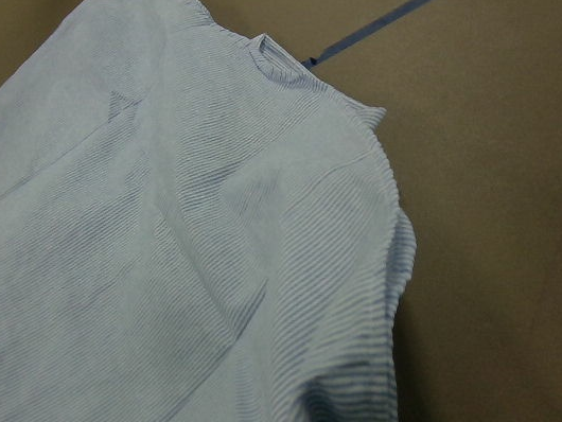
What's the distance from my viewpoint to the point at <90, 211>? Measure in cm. Its depth is about 37.0 cm.
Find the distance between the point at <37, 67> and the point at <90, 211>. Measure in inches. ~9.0 in
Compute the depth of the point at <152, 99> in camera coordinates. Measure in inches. Around 15.5 in.
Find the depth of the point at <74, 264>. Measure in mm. 356 mm from the camera.
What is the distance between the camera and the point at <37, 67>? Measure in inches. Its depth is about 19.9 in.
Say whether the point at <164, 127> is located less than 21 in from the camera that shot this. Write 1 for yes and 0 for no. 1
